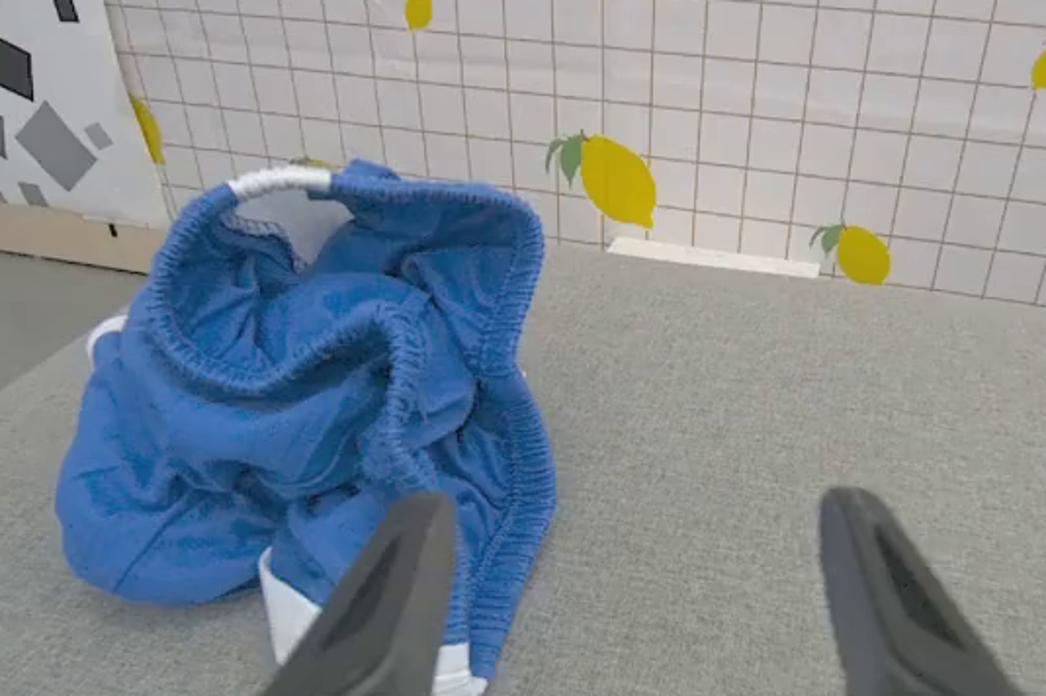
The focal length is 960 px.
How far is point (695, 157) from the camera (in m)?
0.932
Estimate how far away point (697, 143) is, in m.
0.924
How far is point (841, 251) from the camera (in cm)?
94.4
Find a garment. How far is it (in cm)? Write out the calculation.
Position in the image: (309, 390)
Edge pixels: (268, 633), (389, 169)
Apparent size = √((389 - 268)² + (633 - 169)²) = 480 px
True size ≈ 13.0 cm
Depth = focal length · true size / apparent size = 960 · 13.0 / 480 = 26.0 cm
